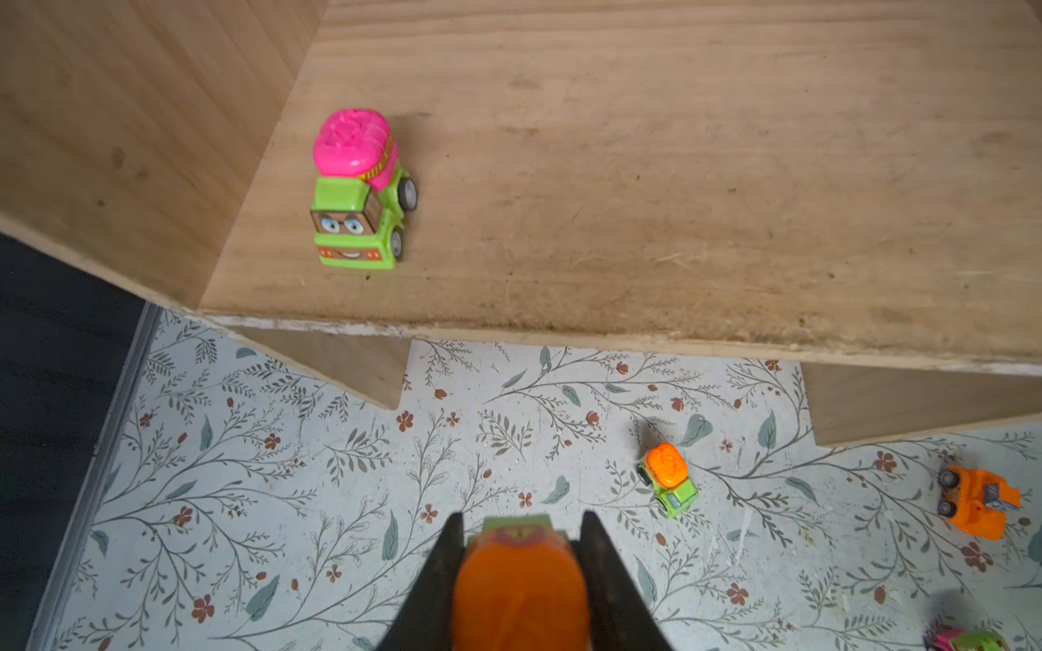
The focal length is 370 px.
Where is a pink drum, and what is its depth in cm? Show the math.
Pixel: (356, 147)
Edge pixels: (349, 176), (369, 110)
Apparent size = sqrt((369 - 349)**2 + (176 - 110)**2) = 69 px
True size ~ 2.6 cm
Depth = focal length * true size / apparent size = 370 * 2.6 / 69 = 13.9 cm
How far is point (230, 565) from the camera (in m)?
0.31
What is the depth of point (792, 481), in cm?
30.2
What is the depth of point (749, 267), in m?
0.14
